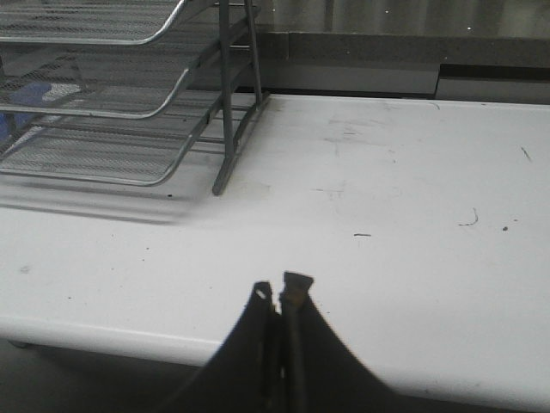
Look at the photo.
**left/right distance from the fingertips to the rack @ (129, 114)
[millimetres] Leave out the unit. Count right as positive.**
-128

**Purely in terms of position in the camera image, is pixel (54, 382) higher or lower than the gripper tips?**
lower

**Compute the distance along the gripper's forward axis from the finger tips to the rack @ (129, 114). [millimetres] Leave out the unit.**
268

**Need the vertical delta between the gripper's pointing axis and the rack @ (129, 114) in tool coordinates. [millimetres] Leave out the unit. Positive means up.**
9

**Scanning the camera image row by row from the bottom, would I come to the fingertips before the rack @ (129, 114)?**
yes

